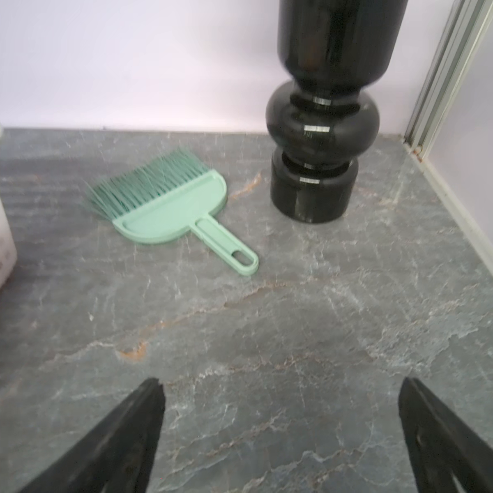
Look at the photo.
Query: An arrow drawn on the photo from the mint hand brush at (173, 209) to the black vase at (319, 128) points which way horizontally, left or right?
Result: right
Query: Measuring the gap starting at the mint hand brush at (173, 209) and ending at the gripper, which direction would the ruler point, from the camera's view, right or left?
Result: right
